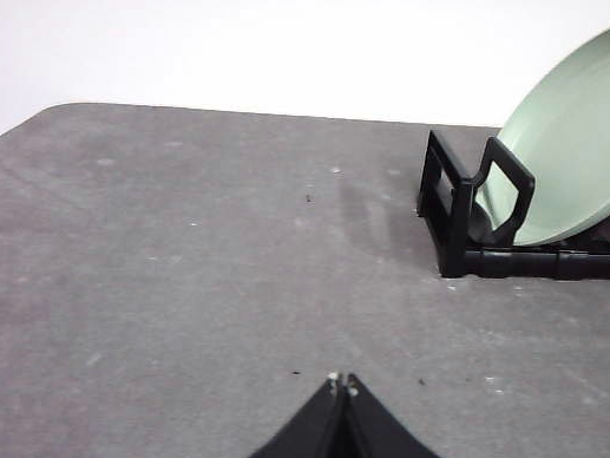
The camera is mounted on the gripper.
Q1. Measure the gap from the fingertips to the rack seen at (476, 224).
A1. around 322 mm

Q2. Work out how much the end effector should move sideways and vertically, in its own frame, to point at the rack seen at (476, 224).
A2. right: 106 mm, then down: 34 mm

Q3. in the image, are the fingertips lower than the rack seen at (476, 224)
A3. yes

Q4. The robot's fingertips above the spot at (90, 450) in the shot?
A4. yes

